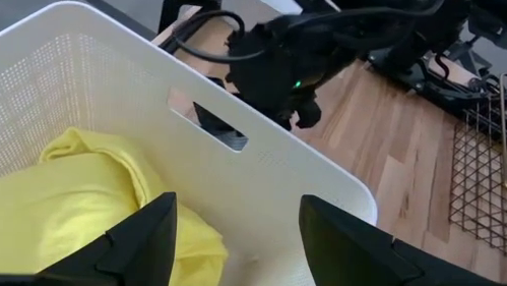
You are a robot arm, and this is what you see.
> L/R offset to the yellow cloth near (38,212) from the tips?
left: 14.4 cm
> How far ahead along the tool axis is the basket near (64,72) from the TCP?
21.9 cm
> How much do the fingers need to go left or right to get in line with the basket near (64,72)?
left: 14.8 cm
> How far away from the viewer does the yellow cloth sit?
25.2 cm
